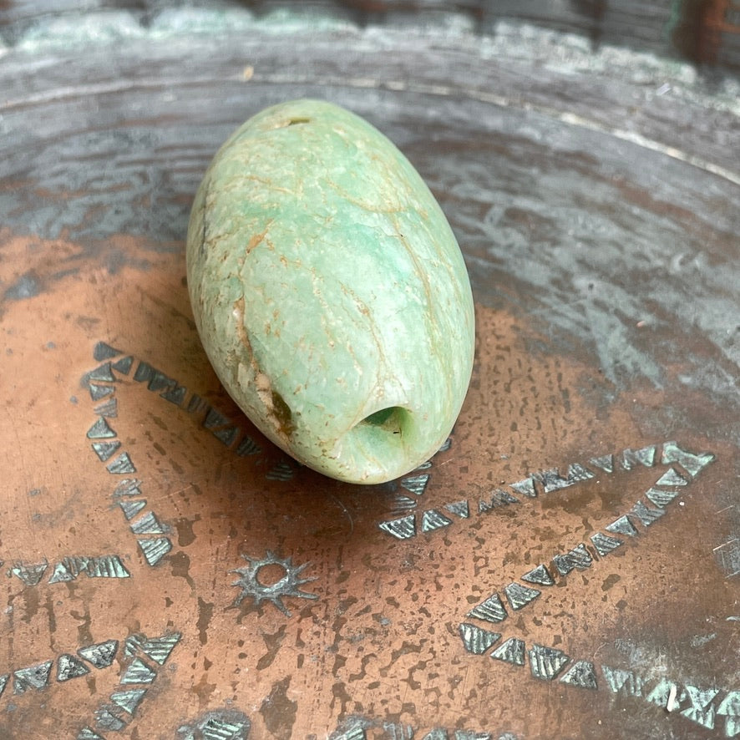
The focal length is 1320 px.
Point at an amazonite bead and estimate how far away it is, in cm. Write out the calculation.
Position in the image: (331, 291)
Edges: (267, 110), (391, 478)
Apparent span = sqrt((391 - 267)^2 + (478 - 110)^2) = 388 px
Real span: about 4.1 cm
Depth = focal length * real span / apparent span = 1320 * 4.1 / 388 = 13.9 cm
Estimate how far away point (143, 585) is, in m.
0.141
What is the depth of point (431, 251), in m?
0.144
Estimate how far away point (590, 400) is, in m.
0.160
